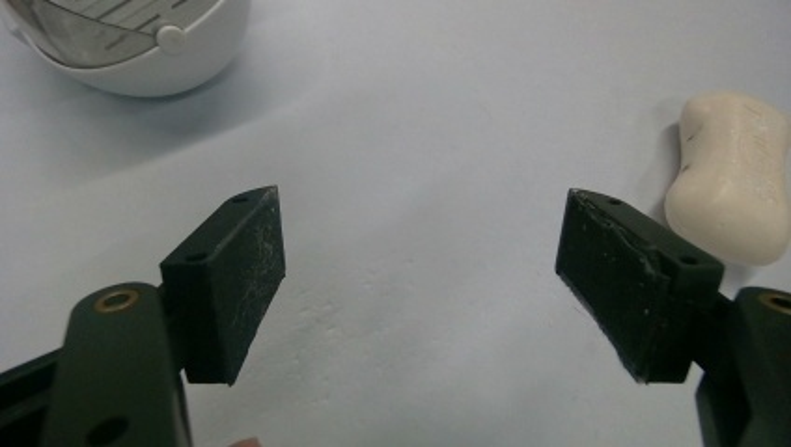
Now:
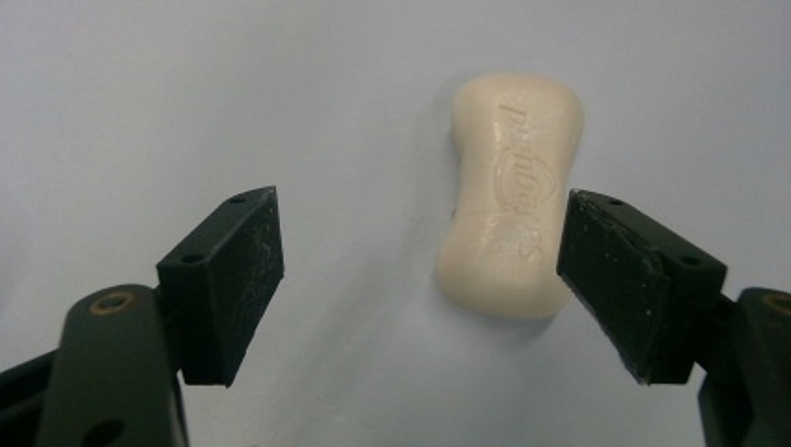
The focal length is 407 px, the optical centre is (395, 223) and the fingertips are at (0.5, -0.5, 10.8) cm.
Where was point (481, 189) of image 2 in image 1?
[727, 148]
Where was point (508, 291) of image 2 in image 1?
[746, 221]
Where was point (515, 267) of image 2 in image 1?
[757, 206]
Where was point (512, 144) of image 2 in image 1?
[751, 129]
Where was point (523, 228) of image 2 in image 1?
[761, 181]
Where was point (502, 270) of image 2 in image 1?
[745, 204]
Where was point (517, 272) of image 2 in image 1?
[758, 210]
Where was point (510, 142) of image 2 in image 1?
[749, 127]
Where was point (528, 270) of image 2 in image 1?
[767, 210]
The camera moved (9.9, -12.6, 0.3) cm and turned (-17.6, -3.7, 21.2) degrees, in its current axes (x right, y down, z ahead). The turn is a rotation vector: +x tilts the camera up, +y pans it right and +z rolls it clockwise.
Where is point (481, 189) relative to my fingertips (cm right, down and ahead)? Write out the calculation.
Same point in image 1: (727, 148)
Lens distortion: small
Without the rotation = (727, 148) rotated by (17.6, 3.7, -21.2) degrees = (749, -158)
Disparity in y = -158 − 189 = -347 px
Pixels from centre = -158 − 223 = -381 px
Depth = (focal length × move down − pixels from centre × move ahead) ÷ disparity = (407 × (-12.6) − (-381) × 0.3) ÷ (-347) = (-5128.2 − (-114.3)) ÷ (-347) = -5013.9 ÷ (-347) = 14.4 cm
Right of the camera = (x − centre x) × depth ÷ focal length = (481 − 395) × 14.4 ÷ 407 = 3.0 cm
Down from the camera = (y − centre y) × depth ÷ focal length = (189 − 223) × 14.4 ÷ 407 = -1.2 cm
From the fingertips = (right, down, depth) − fingertips = (3.0, -1.2, 14.4) − (0.5, -0.5, 10.8) = (2.5, -0.7, 3.6) cm
Between the fingers? no
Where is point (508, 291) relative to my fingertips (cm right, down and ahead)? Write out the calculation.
Same point in image 1: (746, 221)
Lens distortion: small
Without the rotation = (746, 221) rotated by (17.6, 3.7, -21.2) degrees = (782, -69)
Disparity in y = -69 − 291 = -360 px
Pixels from centre = -69 − 223 = -292 px
Depth = (focal length × move down − pixels from centre × move ahead) ÷ disparity = (407 × (-12.6) − (-292) × 0.3) ÷ (-360) = (-5128.2 − (-87.6)) ÷ (-360) = -5040.6 ÷ (-360) = 14.0 cm
Right of the camera = (x − centre x) × depth ÷ focal length = (508 − 395) × 14.0 ÷ 407 = 3.9 cm
Down from the camera = (y − centre y) × depth ÷ focal length = (291 − 223) × 14.0 ÷ 407 = 2.3 cm
From the fingertips = (right, down, depth) − fingertips = (3.9, 2.3, 14.0) − (0.5, -0.5, 10.8) = (3.4, 2.8, 3.2) cm
Between the fingers? no
